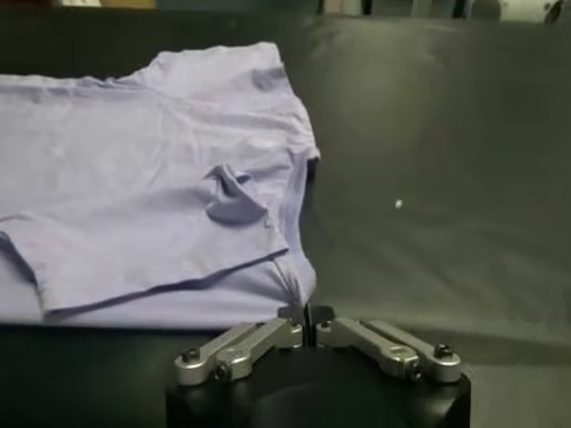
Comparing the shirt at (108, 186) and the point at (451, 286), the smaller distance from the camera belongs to the point at (451, 286).
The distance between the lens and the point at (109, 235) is 0.278 m.
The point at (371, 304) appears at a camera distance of 0.243 m.
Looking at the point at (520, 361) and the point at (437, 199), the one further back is the point at (437, 199).
